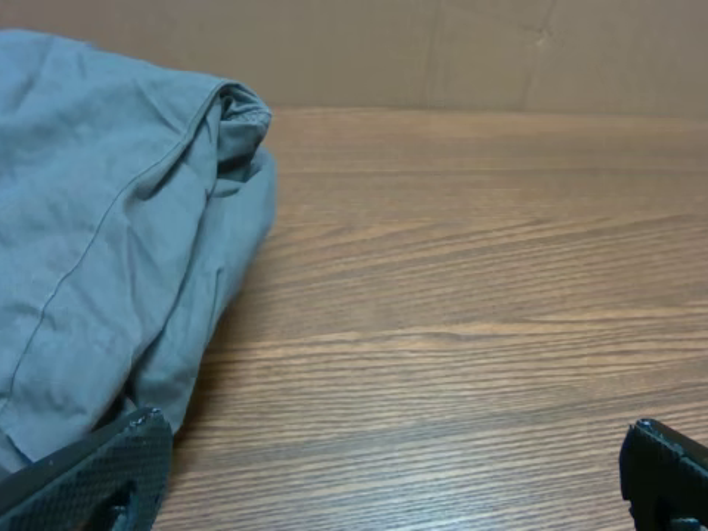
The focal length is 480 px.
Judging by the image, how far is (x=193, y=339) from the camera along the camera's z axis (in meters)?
0.206

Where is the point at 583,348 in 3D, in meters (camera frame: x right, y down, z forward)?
(0.160, 0.058, 0.319)

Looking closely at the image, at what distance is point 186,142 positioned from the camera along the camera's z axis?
0.804ft

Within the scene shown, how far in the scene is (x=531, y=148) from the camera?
0.558 m

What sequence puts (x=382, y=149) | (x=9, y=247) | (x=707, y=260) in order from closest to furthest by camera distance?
(x=9, y=247) → (x=707, y=260) → (x=382, y=149)

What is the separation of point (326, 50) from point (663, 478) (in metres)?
0.577

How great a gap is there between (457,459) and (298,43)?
1.599ft

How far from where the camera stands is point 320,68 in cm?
58.1

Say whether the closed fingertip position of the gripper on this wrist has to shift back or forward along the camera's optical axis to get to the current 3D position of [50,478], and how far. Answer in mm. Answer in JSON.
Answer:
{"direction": "back", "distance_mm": 26}

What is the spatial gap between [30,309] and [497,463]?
0.737ft

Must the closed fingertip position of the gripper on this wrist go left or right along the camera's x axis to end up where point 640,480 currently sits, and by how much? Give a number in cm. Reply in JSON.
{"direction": "right", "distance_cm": 4.5}

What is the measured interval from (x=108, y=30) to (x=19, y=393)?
48.5 centimetres

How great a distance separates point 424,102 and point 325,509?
52.5cm

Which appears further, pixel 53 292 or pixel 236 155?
pixel 236 155

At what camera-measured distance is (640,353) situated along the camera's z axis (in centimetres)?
31.8

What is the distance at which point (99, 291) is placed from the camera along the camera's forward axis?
18.9 centimetres

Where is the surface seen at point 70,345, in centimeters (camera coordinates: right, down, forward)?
(-9.7, 2.8, 17.5)

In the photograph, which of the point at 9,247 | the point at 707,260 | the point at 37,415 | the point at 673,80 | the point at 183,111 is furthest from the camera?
the point at 673,80

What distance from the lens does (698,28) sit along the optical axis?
2.012ft

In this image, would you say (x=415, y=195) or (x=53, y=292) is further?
(x=415, y=195)

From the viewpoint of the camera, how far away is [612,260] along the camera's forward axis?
1.304ft

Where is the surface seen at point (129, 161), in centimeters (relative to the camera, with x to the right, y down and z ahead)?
(-10.1, -4.7, 22.6)

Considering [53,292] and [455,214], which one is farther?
[455,214]

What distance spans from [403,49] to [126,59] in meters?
0.376

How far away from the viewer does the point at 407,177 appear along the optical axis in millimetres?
484

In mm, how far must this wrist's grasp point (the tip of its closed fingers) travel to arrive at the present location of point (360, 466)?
170

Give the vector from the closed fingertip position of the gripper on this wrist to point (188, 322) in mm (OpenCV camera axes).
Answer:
(-77, -10, 112)
